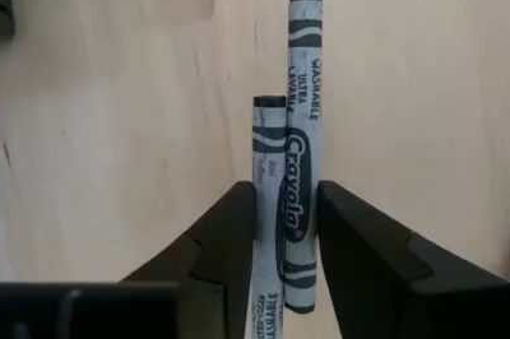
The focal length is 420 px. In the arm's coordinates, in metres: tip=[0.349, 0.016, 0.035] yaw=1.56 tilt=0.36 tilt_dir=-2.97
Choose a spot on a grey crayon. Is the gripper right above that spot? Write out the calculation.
Grey crayon: at (298, 135)
Spot straight below the gripper: (290, 195)
Error right in the image ≈ 0.001 m
Error up in the image ≈ 0.016 m
Image right, in the arm's axes = (cos(yaw), sin(yaw)) = (cos(1.56), sin(1.56)) = (0.011, 1.000)
Image up, in the arm's axes = (-sin(yaw), cos(yaw)) = (-1.000, 0.011)
Move = error right * image right + error up * image up = 0.001 * (0.011, 1.000) + 0.016 * (-1.000, 0.011) = (-0.016, 0.001) m
New position = tip + move = (0.349, 0.016) + (-0.016, 0.001) = (0.333, 0.017) m
Distance to move = sqrt((-0.016)^2 + 0.001^2) = 0.016 m
Lined up (within 0.02 m)? 0.016 < 0.02, so yes
